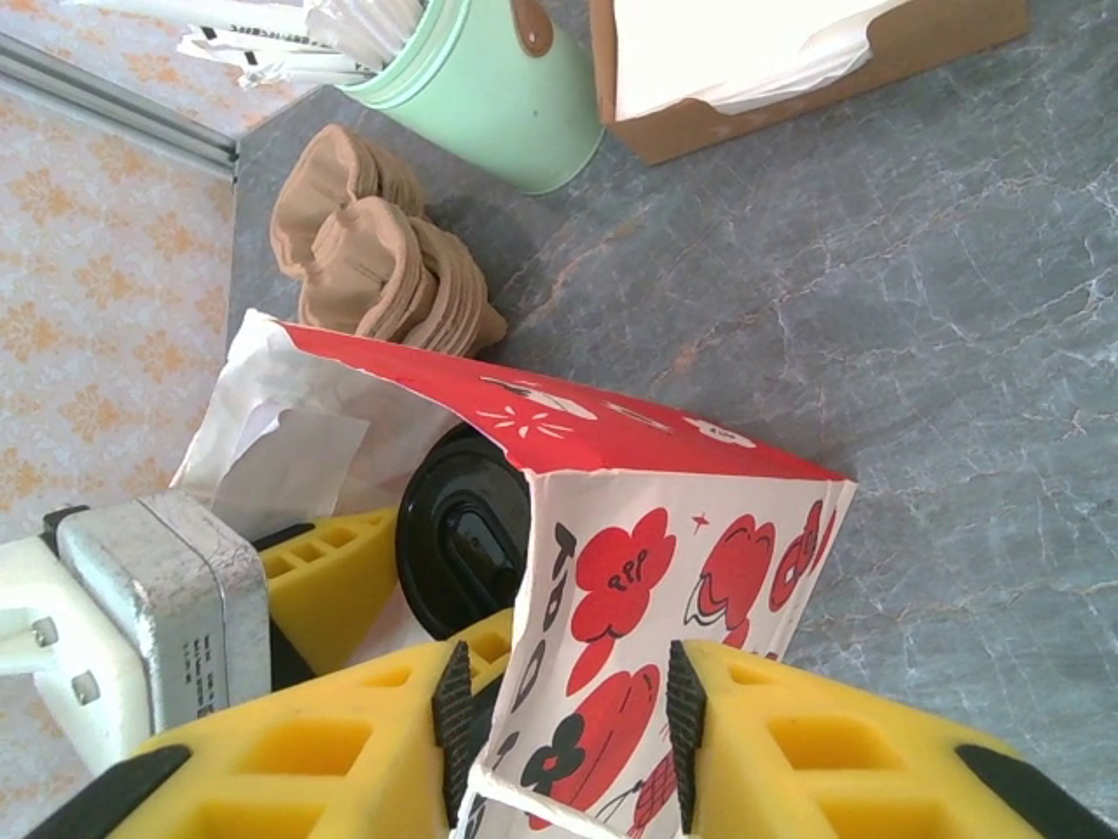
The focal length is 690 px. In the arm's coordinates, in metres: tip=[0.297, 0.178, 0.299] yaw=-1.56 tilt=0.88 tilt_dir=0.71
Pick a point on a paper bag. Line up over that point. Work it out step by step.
Paper bag: pixel (676, 528)
Going straight down, the gripper lands at: (940, 574)
Error right in the picture ≈ -0.034 m
Error up in the picture ≈ 0.020 m
Picture right, in the arm's axes = (cos(yaw), sin(yaw)) = (cos(-1.56), sin(-1.56)) = (0.011, -1.000)
Picture up, in the arm's axes = (-sin(yaw), cos(yaw)) = (1.000, 0.011)
Move = error right * picture right + error up * picture up = -0.034 * (0.011, -1.000) + 0.020 * (1.000, 0.011) = (0.020, 0.034) m
Goal = tip + move = (0.297, 0.178) + (0.020, 0.034) = (0.317, 0.212) m
Length of the move = sqrt(0.020^2 + 0.034^2) = 0.039 m
Already lined up (within 0.02 m)? 0.039 >= 0.02, so no
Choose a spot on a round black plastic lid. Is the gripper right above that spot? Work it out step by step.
Round black plastic lid: pixel (463, 523)
Going straight down, the gripper lands at: (940, 574)
Error right in the picture ≈ -0.110 m
Error up in the picture ≈ 0.022 m
Picture right, in the arm's axes = (cos(yaw), sin(yaw)) = (cos(-1.56), sin(-1.56)) = (0.011, -1.000)
Picture up, in the arm's axes = (-sin(yaw), cos(yaw)) = (1.000, 0.011)
Move = error right * picture right + error up * picture up = -0.110 * (0.011, -1.000) + 0.022 * (1.000, 0.011) = (0.021, 0.110) m
Goal = tip + move = (0.297, 0.178) + (0.021, 0.110) = (0.318, 0.288) m
Length of the move = sqrt(0.021^2 + 0.110^2) = 0.112 m
Lined up (within 0.02 m)? 0.112 >= 0.02, so no
